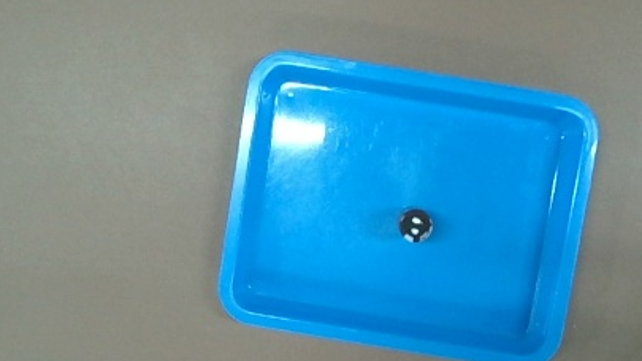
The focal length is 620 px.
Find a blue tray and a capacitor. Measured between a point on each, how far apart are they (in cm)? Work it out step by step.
Blue tray: pixel (252, 138), depth ≈ 58.8 cm
Capacitor: pixel (416, 227), depth ≈ 55.9 cm
Offset in the image plane ≈ 17.5 cm
Depth offset = 58.8 - 55.9 = 2.9 cm
Distance = √(offset in the image plane² + depth offset²) = √(17.5² + 2.9²) = 17.7 cm
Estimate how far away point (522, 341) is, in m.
0.608
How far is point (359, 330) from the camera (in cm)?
59.4
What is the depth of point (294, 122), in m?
0.608
